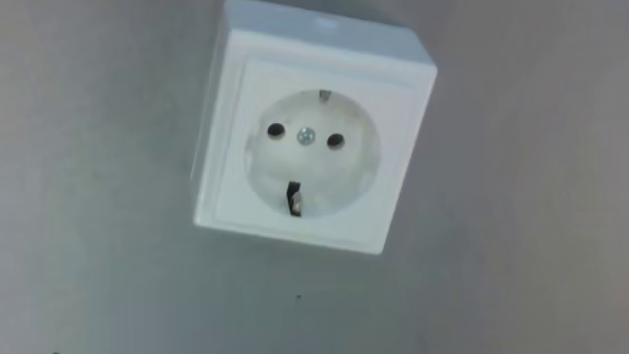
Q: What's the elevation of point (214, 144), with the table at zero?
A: 4.9 cm
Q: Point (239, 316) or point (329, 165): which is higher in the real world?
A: Point (329, 165)
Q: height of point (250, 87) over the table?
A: 5.2 cm
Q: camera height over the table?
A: 29.3 cm
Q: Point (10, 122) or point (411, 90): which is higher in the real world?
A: Point (411, 90)
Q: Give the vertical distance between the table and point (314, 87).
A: 5.2 cm
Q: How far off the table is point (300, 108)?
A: 3.7 cm
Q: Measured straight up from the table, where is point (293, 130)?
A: 3.3 cm
